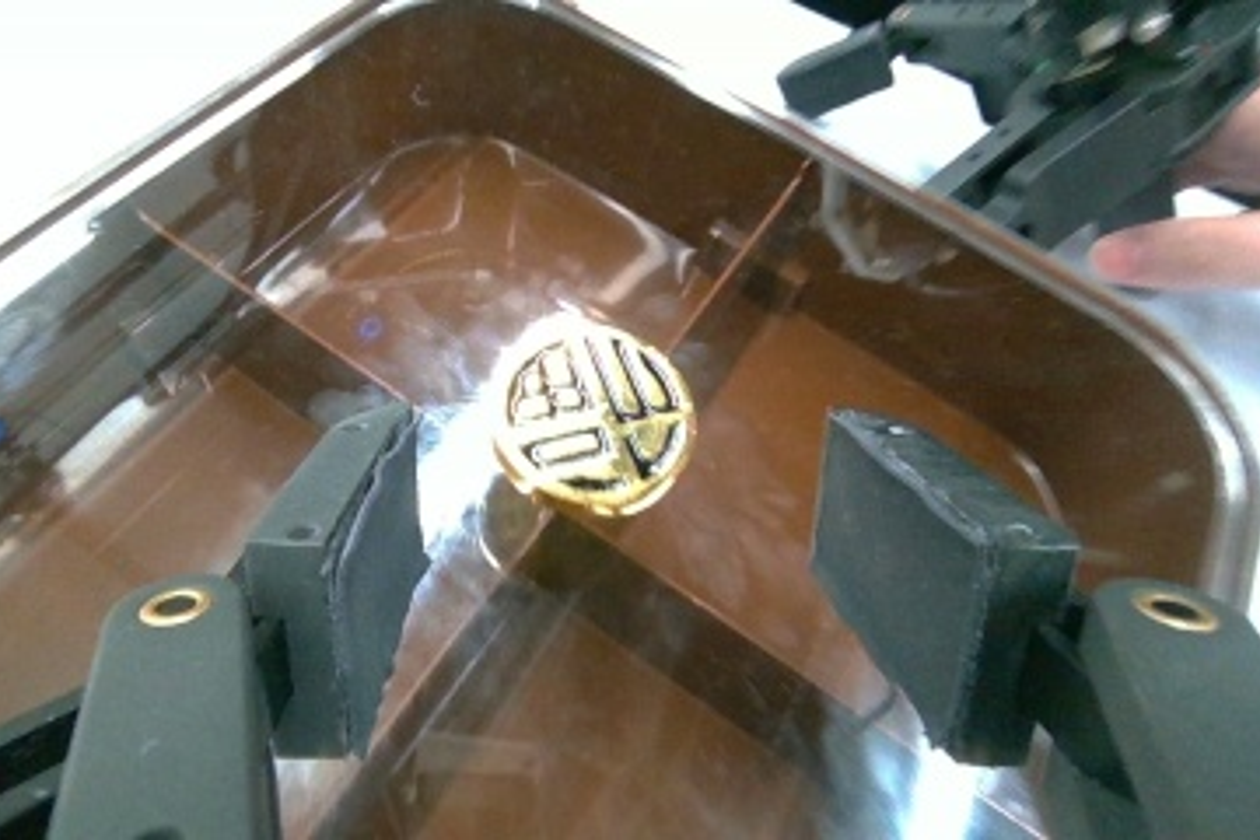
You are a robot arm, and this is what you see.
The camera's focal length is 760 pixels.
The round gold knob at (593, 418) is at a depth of 123 millimetres.
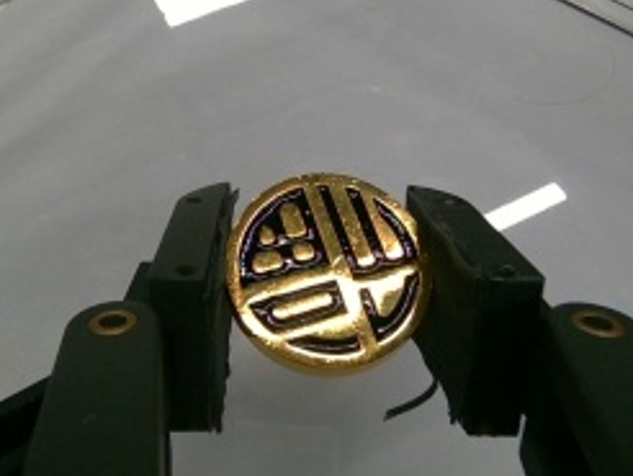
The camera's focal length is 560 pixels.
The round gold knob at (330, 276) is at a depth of 89 millimetres.
